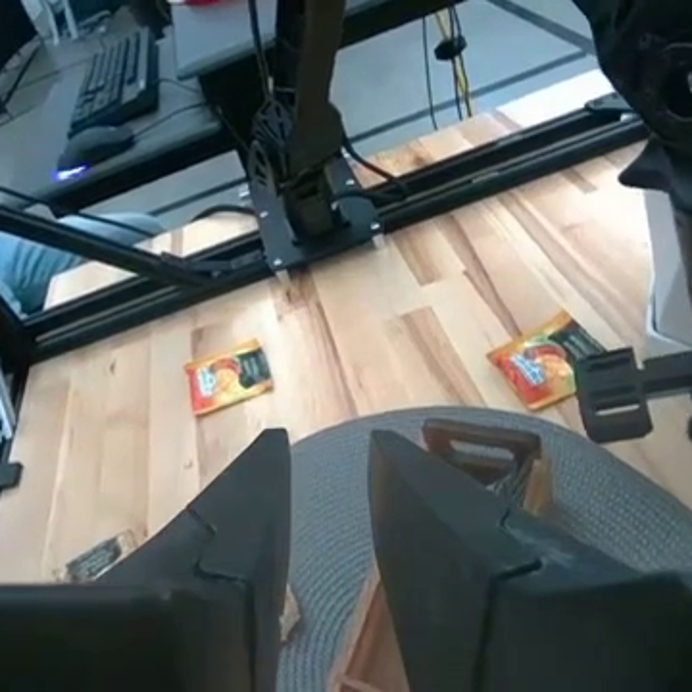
[request] What width must the gripper clear to close on the orange packet near (229,375)? In centimeters, please. Tell me briefly.
[reply] The width of the orange packet near (229,375) is 7.6 centimetres.
